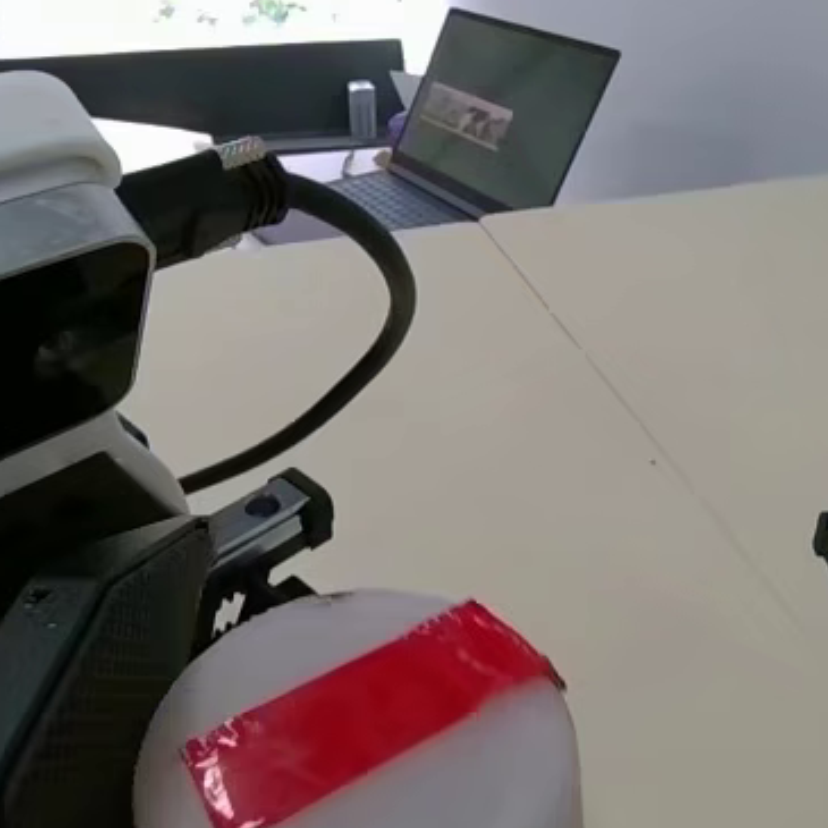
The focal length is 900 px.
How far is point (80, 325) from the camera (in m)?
0.12
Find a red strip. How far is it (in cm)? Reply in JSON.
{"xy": [307, 742], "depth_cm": 8.0}
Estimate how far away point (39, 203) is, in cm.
10.7
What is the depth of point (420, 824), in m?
0.07
